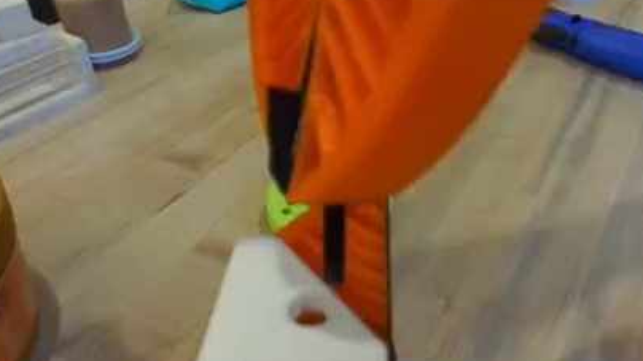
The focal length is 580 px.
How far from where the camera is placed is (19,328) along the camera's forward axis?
0.305m

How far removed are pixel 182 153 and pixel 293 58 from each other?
0.345 m

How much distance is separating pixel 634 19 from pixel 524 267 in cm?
50.5

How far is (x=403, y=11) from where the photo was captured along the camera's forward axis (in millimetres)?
104

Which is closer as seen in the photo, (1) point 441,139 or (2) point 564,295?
(1) point 441,139

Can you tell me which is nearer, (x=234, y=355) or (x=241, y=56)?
(x=234, y=355)

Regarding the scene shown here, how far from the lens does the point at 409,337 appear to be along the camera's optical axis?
33.8cm

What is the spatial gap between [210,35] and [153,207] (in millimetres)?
282

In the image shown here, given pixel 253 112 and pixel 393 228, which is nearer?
pixel 393 228

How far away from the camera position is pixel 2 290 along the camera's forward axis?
0.281 m

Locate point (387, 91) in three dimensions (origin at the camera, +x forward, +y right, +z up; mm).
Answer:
(108, 13, 17)

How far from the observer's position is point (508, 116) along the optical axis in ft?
1.731

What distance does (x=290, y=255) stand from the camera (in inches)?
5.08

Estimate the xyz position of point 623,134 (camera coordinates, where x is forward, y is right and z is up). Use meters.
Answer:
(0.505, 0.276, 0.042)

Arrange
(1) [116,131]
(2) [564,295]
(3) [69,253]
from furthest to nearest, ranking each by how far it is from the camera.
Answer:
(1) [116,131] → (3) [69,253] → (2) [564,295]

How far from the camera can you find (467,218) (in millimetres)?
418

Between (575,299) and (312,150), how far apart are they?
29.4cm

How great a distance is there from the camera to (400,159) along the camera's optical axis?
12.1cm

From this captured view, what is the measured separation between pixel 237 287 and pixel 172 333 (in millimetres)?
242

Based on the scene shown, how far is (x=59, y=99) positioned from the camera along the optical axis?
1.708 ft

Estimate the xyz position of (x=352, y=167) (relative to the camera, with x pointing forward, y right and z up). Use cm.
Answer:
(12.0, 0.7, 0.3)

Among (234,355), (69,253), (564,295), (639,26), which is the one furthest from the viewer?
(639,26)

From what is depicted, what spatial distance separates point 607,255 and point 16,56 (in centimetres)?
48.9
